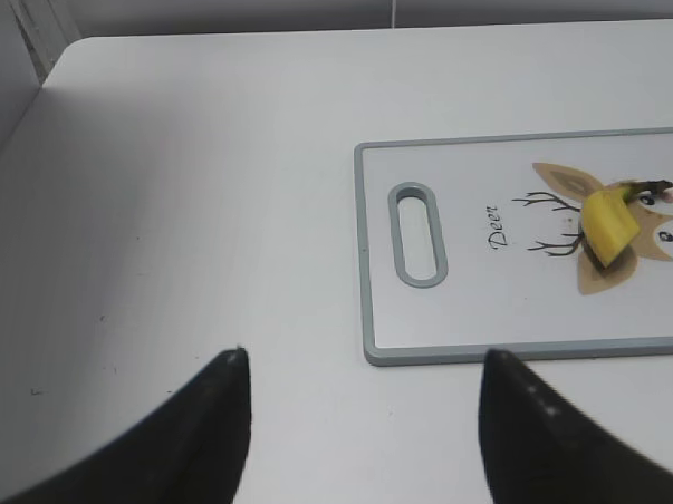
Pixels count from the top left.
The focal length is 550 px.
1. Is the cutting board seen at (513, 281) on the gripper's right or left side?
right
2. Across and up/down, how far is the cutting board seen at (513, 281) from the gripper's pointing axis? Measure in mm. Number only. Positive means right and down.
[116, 98]
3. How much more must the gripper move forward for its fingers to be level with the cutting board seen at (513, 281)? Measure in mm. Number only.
277
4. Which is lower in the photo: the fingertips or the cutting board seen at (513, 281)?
the fingertips
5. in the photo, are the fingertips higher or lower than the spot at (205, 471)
higher
